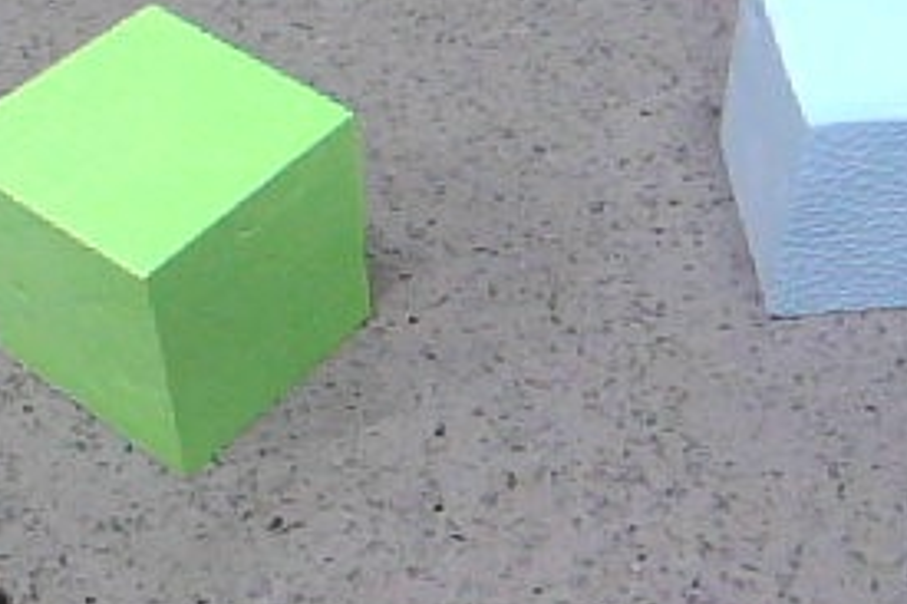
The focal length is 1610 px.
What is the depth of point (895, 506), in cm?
33.8
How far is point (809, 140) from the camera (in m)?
0.336
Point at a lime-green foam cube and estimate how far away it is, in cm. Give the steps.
Location: (156, 199)
Endpoints: (40, 75), (304, 374)
Size in pixels = √((304 − 40)² + (374 − 75)²) = 399 px
Physical size ≈ 8.4 cm
Distance = focal length × physical size / size in pixels = 1610 × 8.4 / 399 = 33.9 cm
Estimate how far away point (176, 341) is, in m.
0.314
